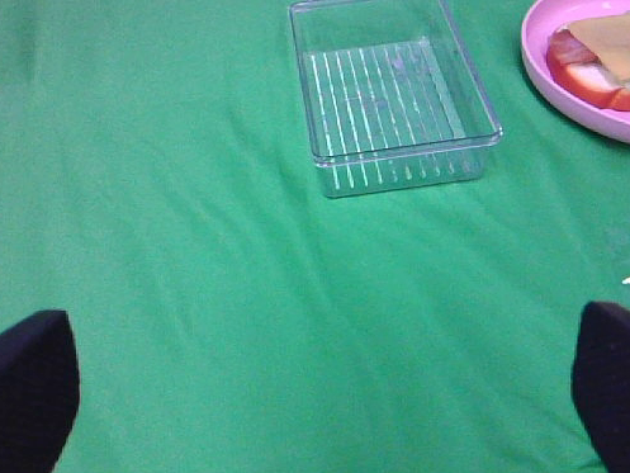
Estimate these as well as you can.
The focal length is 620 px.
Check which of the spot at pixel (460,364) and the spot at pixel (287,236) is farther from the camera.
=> the spot at pixel (287,236)
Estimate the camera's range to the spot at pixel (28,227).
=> 46.2cm
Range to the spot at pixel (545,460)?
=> 34.6cm
